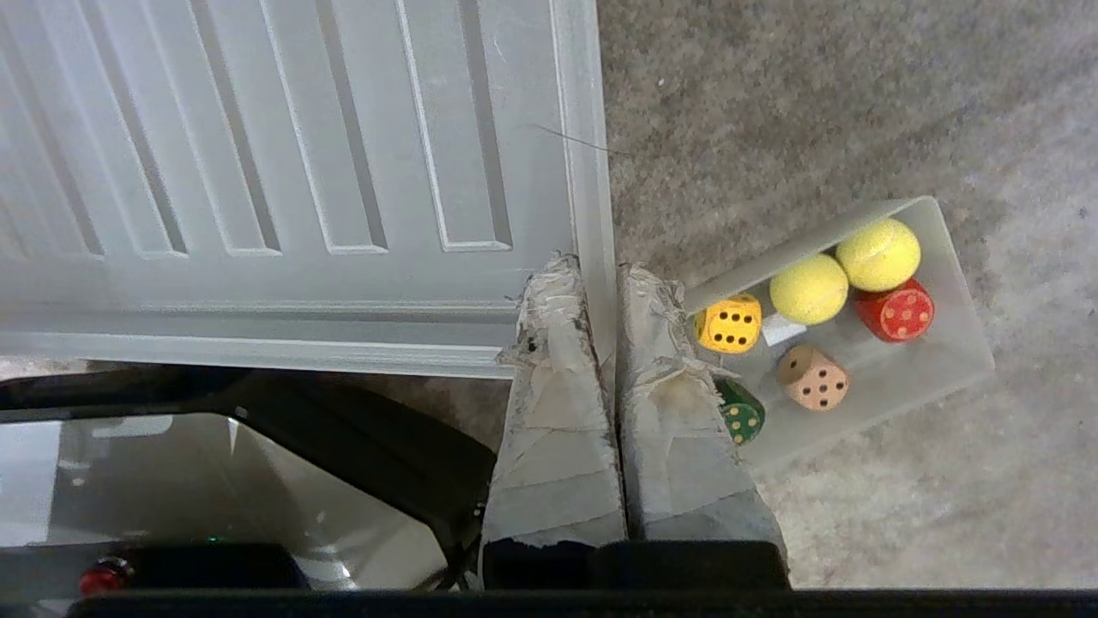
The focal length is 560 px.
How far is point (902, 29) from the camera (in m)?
0.48
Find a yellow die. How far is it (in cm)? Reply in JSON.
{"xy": [730, 323], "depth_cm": 51.1}
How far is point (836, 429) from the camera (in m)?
0.52
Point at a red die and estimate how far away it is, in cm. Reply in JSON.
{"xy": [897, 310], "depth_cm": 50.3}
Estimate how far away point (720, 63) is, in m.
0.50
